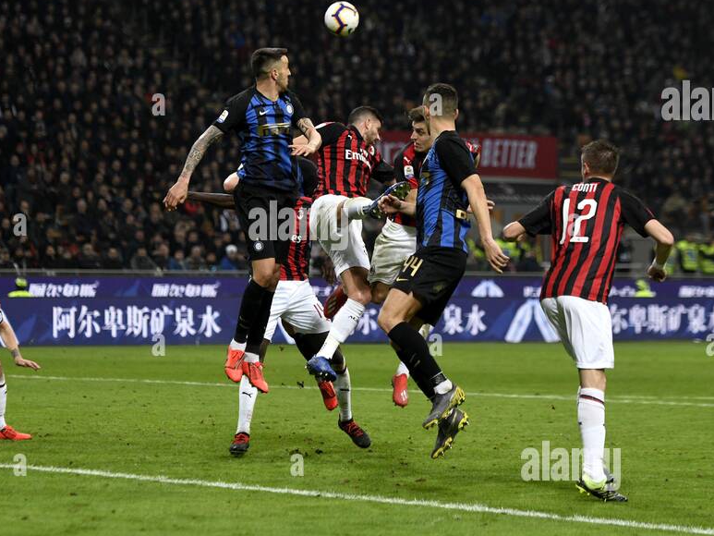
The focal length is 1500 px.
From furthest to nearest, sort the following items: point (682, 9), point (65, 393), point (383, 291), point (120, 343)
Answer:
point (682, 9) > point (120, 343) > point (65, 393) > point (383, 291)

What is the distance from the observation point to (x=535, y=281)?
34.1 metres

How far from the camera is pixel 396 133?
134ft

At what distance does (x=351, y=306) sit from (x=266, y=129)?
5.84ft

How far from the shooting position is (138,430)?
13.6 metres

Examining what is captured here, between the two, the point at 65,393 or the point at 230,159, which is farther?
the point at 230,159

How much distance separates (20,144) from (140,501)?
2545 cm

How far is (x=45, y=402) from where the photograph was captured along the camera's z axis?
16.5 metres

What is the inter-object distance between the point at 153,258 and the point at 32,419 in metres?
17.6

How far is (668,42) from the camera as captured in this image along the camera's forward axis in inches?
2012

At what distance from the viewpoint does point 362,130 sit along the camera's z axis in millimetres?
14123

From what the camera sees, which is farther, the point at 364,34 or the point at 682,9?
the point at 682,9

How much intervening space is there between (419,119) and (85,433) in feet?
13.5

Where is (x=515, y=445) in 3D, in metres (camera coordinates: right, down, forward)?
(1.37, 1.53, 12.98)

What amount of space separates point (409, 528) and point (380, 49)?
36039 millimetres

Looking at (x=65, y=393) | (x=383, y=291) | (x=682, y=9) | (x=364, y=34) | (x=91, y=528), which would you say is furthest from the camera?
(x=682, y=9)

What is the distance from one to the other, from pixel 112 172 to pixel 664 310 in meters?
13.1

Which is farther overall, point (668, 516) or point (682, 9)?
point (682, 9)

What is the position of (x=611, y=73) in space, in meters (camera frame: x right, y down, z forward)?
(8.07, -6.18, 48.01)

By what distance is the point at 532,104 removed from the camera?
45841 millimetres

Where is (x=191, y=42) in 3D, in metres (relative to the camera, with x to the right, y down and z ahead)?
(-4.58, -6.23, 41.39)

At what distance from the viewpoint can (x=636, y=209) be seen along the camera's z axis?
10.1m

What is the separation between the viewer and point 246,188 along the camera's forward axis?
1153cm
